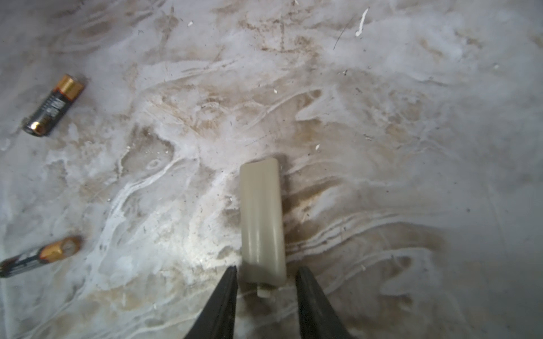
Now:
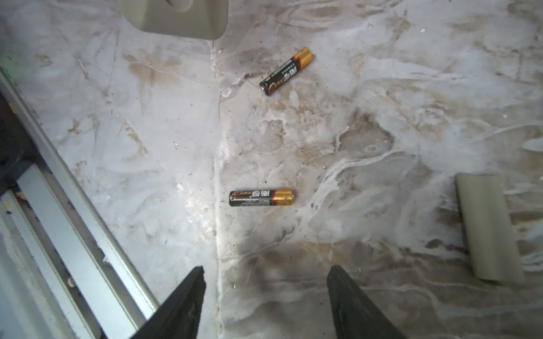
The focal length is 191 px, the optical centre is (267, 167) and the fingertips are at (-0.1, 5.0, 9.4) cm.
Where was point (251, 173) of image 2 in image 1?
[36, 230]
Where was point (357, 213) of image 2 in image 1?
[146, 242]
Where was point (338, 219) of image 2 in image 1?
[128, 255]
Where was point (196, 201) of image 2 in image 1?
out of view
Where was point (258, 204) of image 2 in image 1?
[35, 266]
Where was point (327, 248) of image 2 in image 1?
[120, 292]
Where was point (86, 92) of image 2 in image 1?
out of view
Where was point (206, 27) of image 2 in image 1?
out of view
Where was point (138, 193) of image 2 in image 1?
out of view
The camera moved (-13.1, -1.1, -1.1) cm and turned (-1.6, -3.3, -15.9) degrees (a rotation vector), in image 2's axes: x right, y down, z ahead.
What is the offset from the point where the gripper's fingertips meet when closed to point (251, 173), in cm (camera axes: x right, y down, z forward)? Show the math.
Same point in image 1: (36, 230)
Lens distortion: small
With the camera's turn undone = (36, 230) rotated by (1.6, 3.3, 15.9) degrees = (55, 161)
Disparity in x = 55 - 251 = -196 px
Pixels from centre = 55 - 267 = -212 px
Depth = (focal length · move right - pixels from centre · move ahead) / disparity = (191 · (-13.1) - (-212) · (-1.1)) / (-196) = (-2502.1 - 233.2) / (-196) = -2735.3 / (-196) = 14.0 cm
Right of the camera = (x - centre x) · depth / focal length = (251 - 267) · 14.0 / 191 = -1.2 cm
Down from the camera = (y - centre y) · depth / focal length = (173 - 167) · 14.0 / 191 = 0.4 cm
From the fingertips = (right, down, depth) - fingertips = (-1.2, 0.4, 14.0) - (-0.1, 5.0, 9.4) = (-1.1, -4.6, 4.6) cm
Is that point where the fingertips would close? no
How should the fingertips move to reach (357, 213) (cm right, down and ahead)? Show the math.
Same point in image 1: (146, 242)
Lens distortion: small
With the camera's turn undone = (146, 242) rotated by (1.6, 3.3, 15.9) degrees = (147, 201)
Disparity in x = 147 - 357 = -210 px
Pixels from centre = 147 - 267 = -120 px
Depth = (focal length · move right - pixels from centre · move ahead) / disparity = (191 · (-13.1) - (-120) · (-1.1)) / (-210) = (-2502.1 - 132) / (-210) = -2634.1 / (-210) = 12.5 cm
Right of the camera = (x - centre x) · depth / focal length = (357 - 267) · 12.5 / 191 = 5.9 cm
Down from the camera = (y - centre y) · depth / focal length = (213 - 167) · 12.5 / 191 = 3.0 cm
From the fingertips = (right, down, depth) - fingertips = (5.9, 3.0, 12.5) - (-0.1, 5.0, 9.4) = (6.0, -2.0, 3.1) cm
Is that point where the fingertips would close? no
